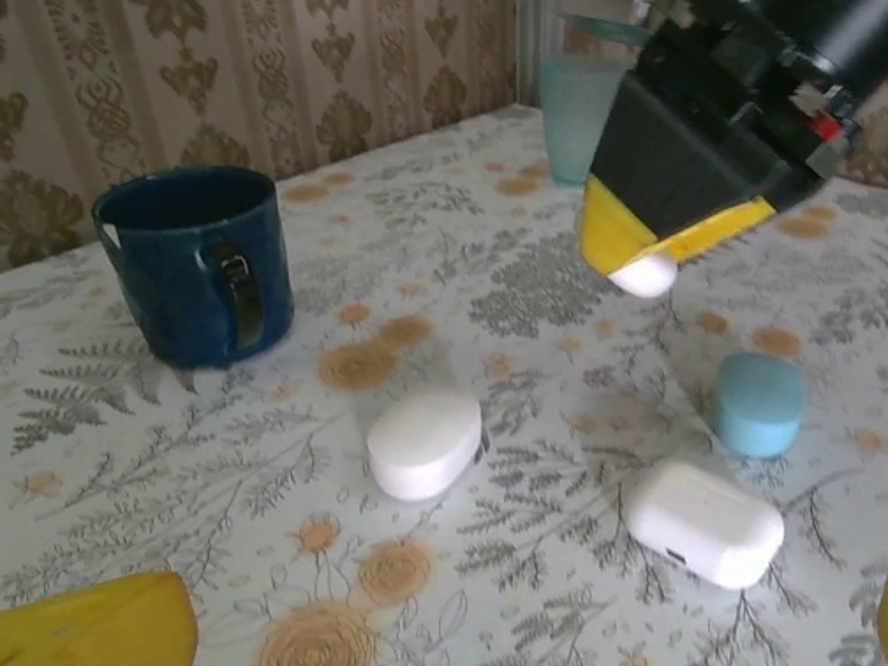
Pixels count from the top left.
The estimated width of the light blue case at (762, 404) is 39 mm.
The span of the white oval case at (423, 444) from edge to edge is 60 mm.
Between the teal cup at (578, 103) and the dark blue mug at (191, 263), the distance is 347 mm.
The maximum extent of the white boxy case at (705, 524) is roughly 57 mm.
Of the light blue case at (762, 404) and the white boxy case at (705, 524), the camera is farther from the light blue case.
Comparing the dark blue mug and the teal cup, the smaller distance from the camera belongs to the dark blue mug.
